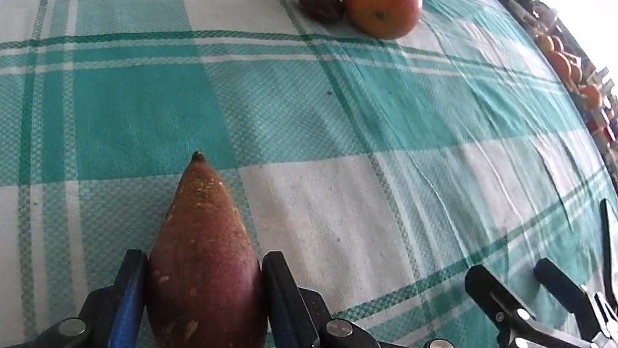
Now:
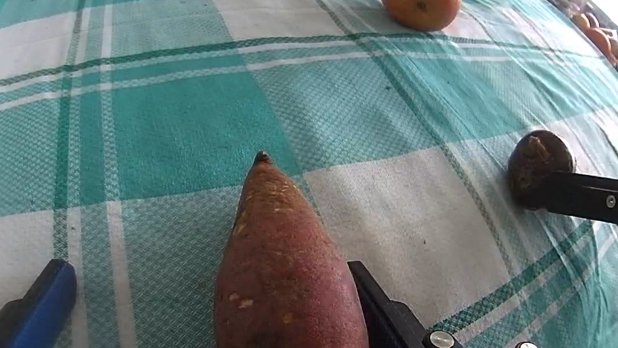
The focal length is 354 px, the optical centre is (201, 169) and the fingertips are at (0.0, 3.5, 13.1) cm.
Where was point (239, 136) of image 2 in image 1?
[185, 128]
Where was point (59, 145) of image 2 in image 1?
[23, 122]
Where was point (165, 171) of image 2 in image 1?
[118, 156]
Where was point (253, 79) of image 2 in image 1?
[204, 72]
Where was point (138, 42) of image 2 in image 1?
[101, 22]
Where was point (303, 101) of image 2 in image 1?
[247, 99]
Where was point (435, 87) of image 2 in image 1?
[375, 96]
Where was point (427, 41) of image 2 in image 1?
[377, 49]
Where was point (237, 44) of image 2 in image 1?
[195, 34]
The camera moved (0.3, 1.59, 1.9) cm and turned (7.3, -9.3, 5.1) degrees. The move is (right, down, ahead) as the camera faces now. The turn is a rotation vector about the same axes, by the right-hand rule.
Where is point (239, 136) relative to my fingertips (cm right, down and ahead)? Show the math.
In image 1: (185, 128)
Lens distortion: small
Without the rotation = (185, 128) rotated by (-7.3, 9.3, -5.1) degrees = (241, 172)
Parallax in y = 172 - 136 = 36 px
Pixels from centre = 172 - 169 = 3 px
Depth = (focal length · move down - pixels from centre · move ahead) / parallax = (354 · 1.59 - 3 · 1.9) / 36 = (562.86 - 5.7) / 36 = 557.16 / 36 = 15.5 cm
Right of the camera = (x - centre x) · depth / focal length = (239 - 201) · 15.5 / 354 = 1.7 cm
Down from the camera = (y - centre y) · depth / focal length = (136 - 169) · 15.5 / 354 = -1.4 cm
Offset = (right, down, depth) - fingertips = (1.7, -1.4, 15.5) - (0.0, 3.5, 13.1) = (1.7, -4.9, 2.4) cm
Between the fingers? no
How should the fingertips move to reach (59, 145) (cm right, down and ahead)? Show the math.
In image 1: (23, 122)
Lens distortion: noticeable, but triangulation still works here
Without the rotation = (23, 122) rotated by (-7.3, 9.3, -5.1) degrees = (90, 181)
Parallax in y = 181 - 145 = 36 px
Pixels from centre = 181 - 169 = 12 px
Depth = (focal length · move down - pixels from centre · move ahead) / parallax = (354 · 1.59 - 12 · 1.9) / 36 = (562.86 - 22.8) / 36 = 540.06 / 36 = 15.0 cm
Right of the camera ≈ -6.4 cm
Down from the camera ≈ -1.1 cm
Offset = (right, down, depth) - fingertips = (-6.4, -1.1, 15.0) - (0.0, 3.5, 13.1) = (-6.4, -4.6, 1.9) cm
Between the fingers? no
